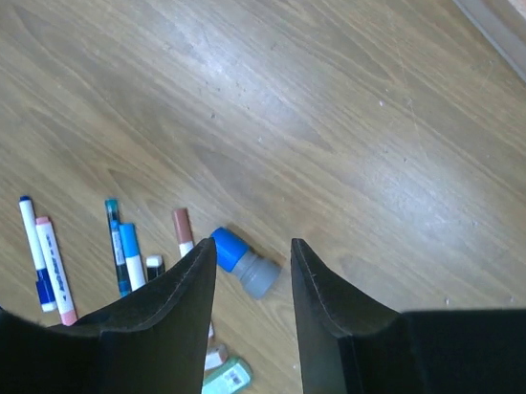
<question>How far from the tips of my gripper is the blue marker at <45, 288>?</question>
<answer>About 29.7 cm</answer>
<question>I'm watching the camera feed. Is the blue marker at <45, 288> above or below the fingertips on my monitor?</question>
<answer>Below</answer>
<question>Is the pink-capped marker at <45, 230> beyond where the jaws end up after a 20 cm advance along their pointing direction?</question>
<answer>No</answer>
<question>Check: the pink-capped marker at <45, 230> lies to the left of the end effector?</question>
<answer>Yes</answer>
